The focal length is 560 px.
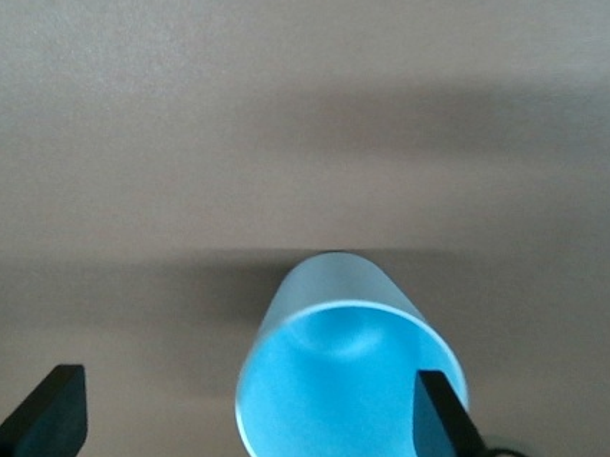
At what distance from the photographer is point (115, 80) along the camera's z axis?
23.9 cm

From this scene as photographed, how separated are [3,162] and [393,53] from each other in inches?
7.22

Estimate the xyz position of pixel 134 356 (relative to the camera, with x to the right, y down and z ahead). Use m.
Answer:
(-0.084, 0.063, 0.276)

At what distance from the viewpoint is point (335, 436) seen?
231 mm

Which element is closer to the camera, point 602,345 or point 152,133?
point 152,133

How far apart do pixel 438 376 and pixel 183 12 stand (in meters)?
0.179

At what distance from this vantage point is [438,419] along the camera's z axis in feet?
0.425

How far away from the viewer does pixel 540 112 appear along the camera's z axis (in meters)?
0.245

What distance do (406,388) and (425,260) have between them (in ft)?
0.196

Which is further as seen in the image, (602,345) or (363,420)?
(602,345)

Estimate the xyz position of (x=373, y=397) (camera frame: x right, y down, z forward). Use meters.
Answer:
(0.029, 0.073, 0.246)

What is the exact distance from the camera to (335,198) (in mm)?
255

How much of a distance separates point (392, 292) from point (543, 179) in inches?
3.83

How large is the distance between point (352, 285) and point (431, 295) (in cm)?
7.4

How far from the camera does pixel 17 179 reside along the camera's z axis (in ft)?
0.825

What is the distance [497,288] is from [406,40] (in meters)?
0.123

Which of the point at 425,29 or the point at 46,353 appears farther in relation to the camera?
the point at 46,353

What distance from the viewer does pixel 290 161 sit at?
250mm

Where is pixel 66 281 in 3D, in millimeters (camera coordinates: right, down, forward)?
(-115, 25, 265)

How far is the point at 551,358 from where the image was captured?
0.909 feet

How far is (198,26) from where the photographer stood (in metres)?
0.233
